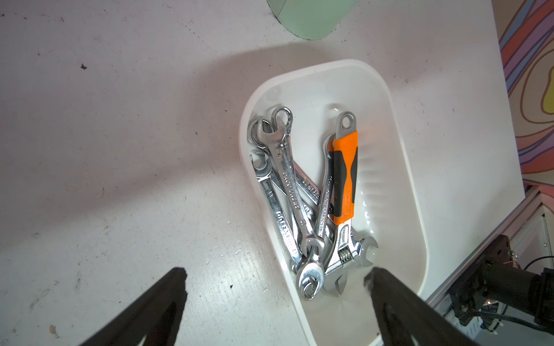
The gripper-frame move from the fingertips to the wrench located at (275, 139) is zero centimetres to the left, two centimetres up and thirteen centimetres forward.
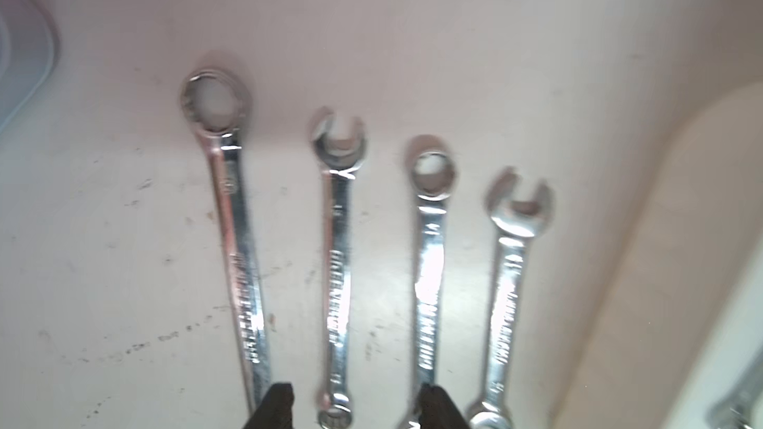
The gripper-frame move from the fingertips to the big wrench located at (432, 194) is four centimetres to the right, two centimetres up and ten centimetres forward.
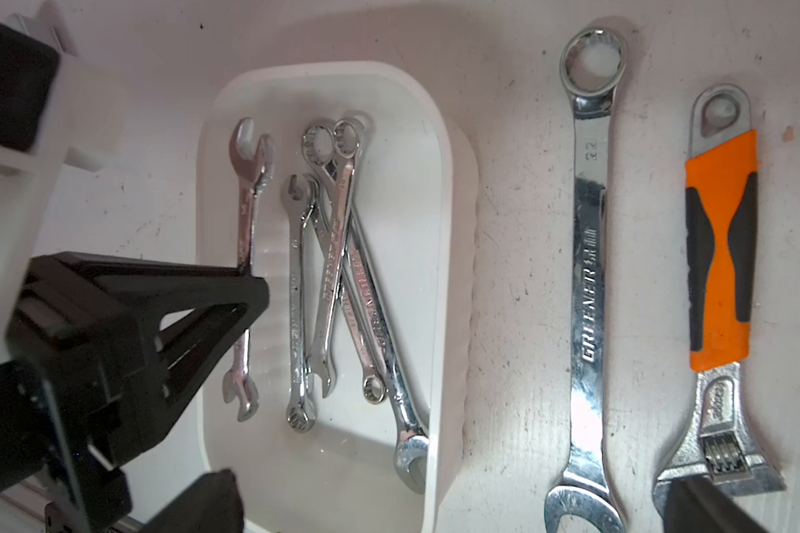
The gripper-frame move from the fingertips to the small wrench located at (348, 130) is eight centimetres to the left, two centimetres up and twenty-three centimetres forward.
